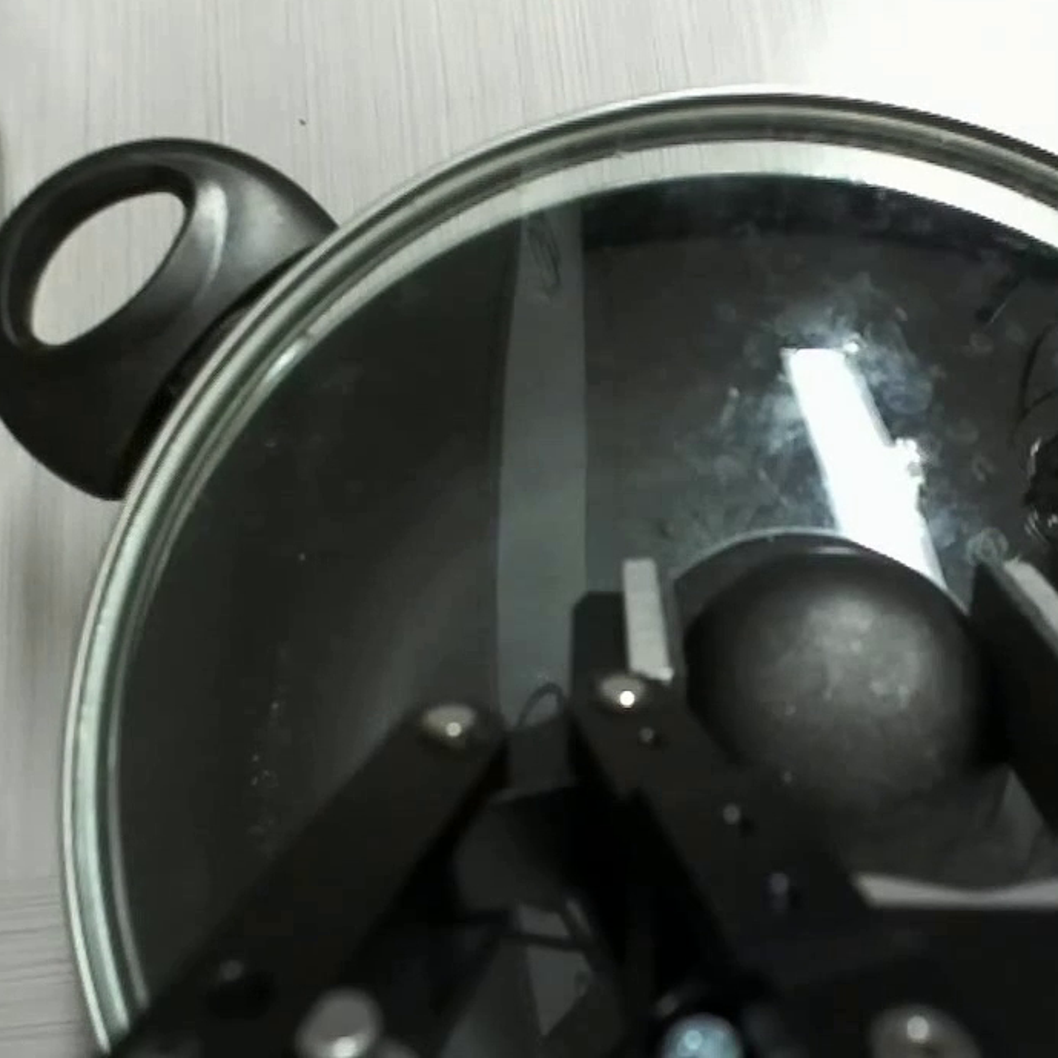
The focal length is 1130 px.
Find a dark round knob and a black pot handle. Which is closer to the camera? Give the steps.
Dark round knob: at (836, 667), depth ~ 15.8 cm
Black pot handle: at (252, 238), depth ~ 25.3 cm
Compare the depths: 15.8 < 25.3
Closer: dark round knob
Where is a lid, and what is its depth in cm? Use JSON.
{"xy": [367, 461], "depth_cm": 22.5}
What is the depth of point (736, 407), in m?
0.225
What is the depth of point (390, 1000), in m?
0.089
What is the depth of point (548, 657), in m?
0.214
